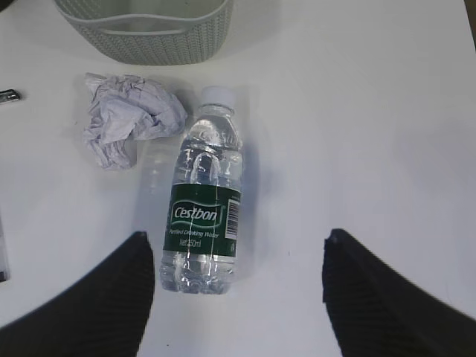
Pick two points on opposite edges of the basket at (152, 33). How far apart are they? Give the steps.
Actual size ≈ 12.6 cm
Edges: (79, 32), (227, 32)
Apparent size = 227 - 79 = 148 px
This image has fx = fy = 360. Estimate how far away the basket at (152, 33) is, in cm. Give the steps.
Depth = focal length × actual size / apparent size = 360 × 12.6 / 148 = 30.6 cm
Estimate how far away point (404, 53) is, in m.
0.381
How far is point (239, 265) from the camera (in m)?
0.331
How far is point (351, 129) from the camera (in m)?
0.362
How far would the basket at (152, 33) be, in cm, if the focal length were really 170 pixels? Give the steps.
Depth = focal length × actual size / apparent size = 170 × 12.6 / 148 = 14.5 cm
